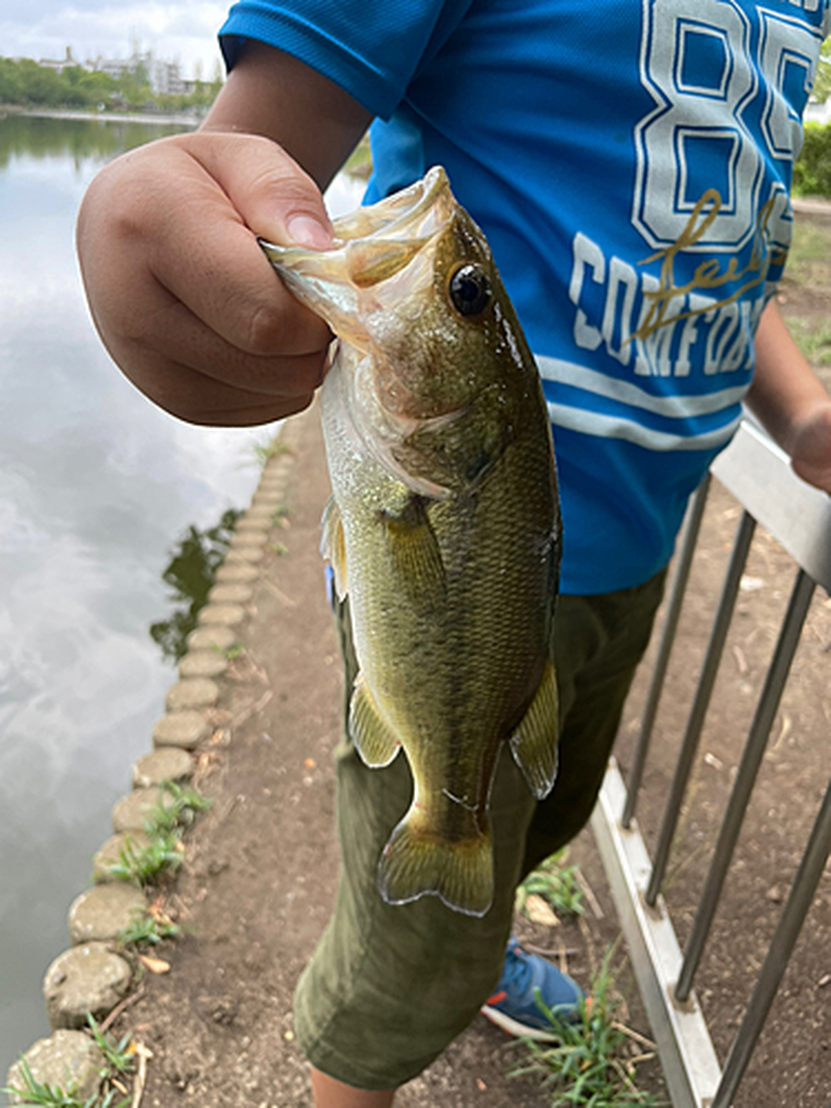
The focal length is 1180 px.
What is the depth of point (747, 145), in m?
0.893
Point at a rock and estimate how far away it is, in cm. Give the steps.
Position in the image: (85, 985)
Opposite edges: (49, 1016), (118, 956)
Apparent size = sqrt((118 - 49)**2 + (1016 - 956)**2) = 91 px
Real size ~ 10.1 cm
Distance from the camera = focal length * real size / apparent size = 1180 * 10.1 / 91 = 131.0 cm
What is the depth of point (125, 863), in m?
1.440
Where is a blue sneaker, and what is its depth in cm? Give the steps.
Position in the image: (524, 996)
Opposite edges: (506, 951), (555, 1040)
Apparent size = sqrt((555 - 506)**2 + (1040 - 951)**2) = 102 px
Real size ~ 11.2 cm
Distance from the camera = focal length * real size / apparent size = 1180 * 11.2 / 102 = 129.6 cm
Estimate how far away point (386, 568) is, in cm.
69.3
